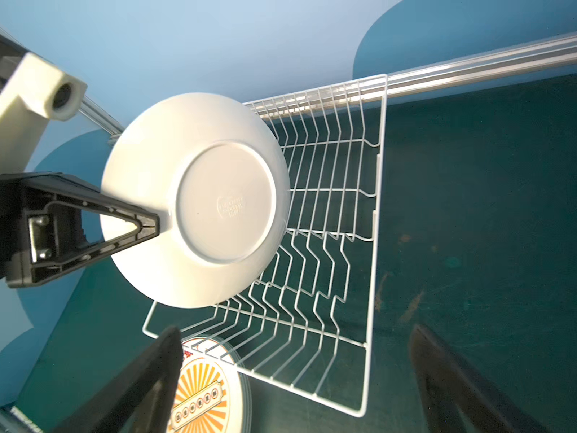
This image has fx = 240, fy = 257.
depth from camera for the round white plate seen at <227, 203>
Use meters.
roughly 0.235 m
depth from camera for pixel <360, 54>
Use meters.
roughly 0.436 m
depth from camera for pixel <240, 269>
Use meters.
roughly 0.253 m
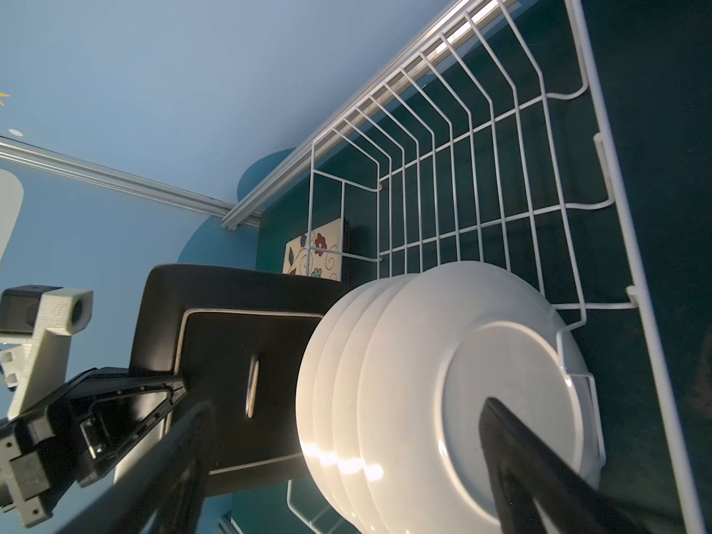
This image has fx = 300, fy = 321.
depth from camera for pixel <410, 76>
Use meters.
roughly 0.349 m
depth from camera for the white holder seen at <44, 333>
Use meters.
roughly 0.208 m
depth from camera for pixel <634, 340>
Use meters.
roughly 0.240 m
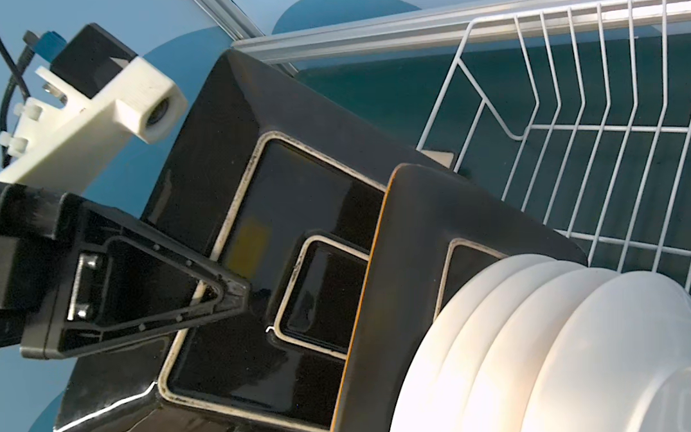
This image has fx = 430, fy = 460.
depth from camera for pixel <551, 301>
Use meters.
roughly 0.200 m
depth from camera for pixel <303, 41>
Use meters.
roughly 0.696 m
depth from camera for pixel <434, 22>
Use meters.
roughly 0.508 m
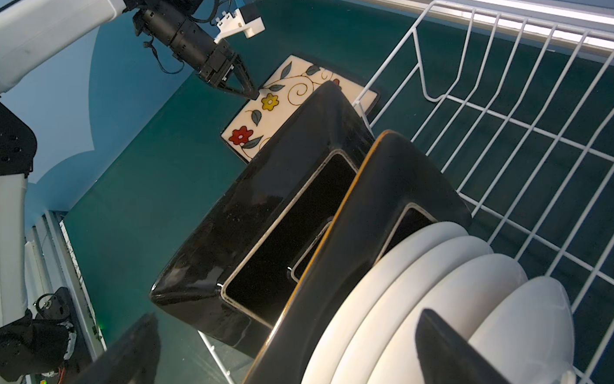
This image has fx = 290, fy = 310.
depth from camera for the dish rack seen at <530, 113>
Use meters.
roughly 0.379 m
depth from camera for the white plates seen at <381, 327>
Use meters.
roughly 0.187 m
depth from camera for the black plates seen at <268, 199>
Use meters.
roughly 0.225 m
